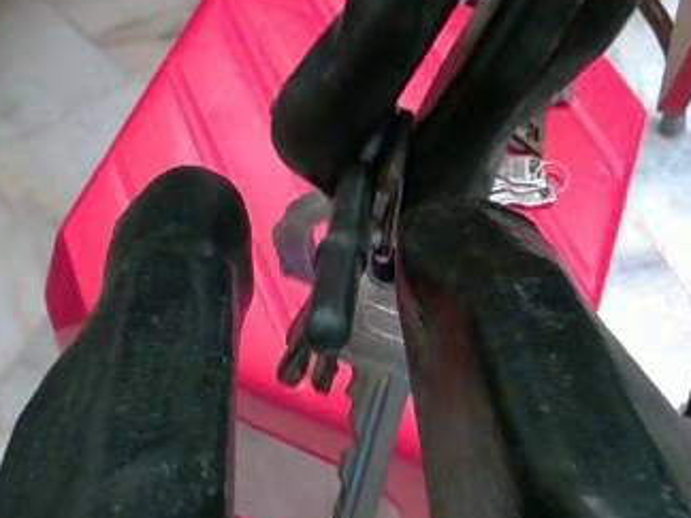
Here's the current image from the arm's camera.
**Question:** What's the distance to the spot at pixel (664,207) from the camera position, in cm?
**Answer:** about 94.0 centimetres

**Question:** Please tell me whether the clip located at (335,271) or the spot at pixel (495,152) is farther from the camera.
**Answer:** the spot at pixel (495,152)

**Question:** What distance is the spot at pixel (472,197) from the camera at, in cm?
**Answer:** about 12.6 centimetres

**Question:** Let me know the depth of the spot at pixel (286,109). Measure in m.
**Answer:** about 0.118 metres

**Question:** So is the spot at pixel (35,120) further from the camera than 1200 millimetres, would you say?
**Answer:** nope

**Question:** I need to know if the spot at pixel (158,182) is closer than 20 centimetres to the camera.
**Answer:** yep

